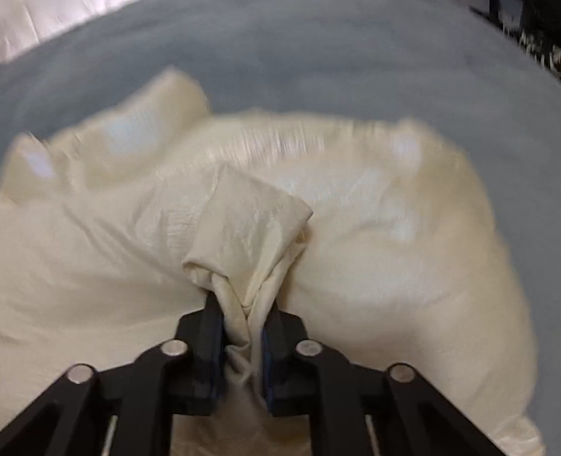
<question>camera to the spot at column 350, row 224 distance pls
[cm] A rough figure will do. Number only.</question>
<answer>15</answer>
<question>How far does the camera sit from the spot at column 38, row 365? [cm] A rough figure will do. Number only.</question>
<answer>11</answer>
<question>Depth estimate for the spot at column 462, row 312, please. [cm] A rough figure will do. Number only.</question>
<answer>12</answer>
